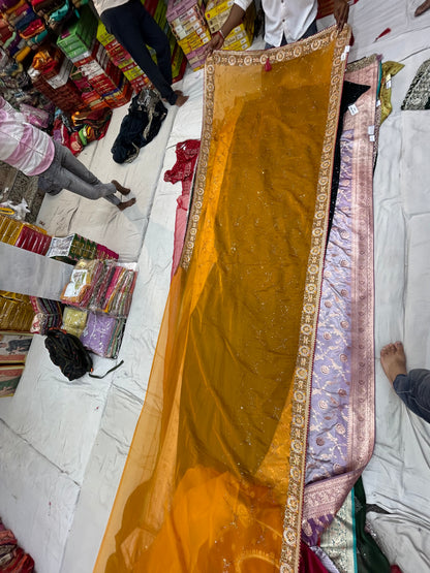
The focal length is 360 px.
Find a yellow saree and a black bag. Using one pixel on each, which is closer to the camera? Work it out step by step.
Yellow saree: at (240, 329), depth ≈ 157.8 cm
Black bag: at (70, 354), depth ≈ 209.3 cm
Compare the depths: 157.8 < 209.3
Answer: yellow saree
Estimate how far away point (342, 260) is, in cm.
157.1
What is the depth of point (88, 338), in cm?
214.0
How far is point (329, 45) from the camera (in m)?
1.785
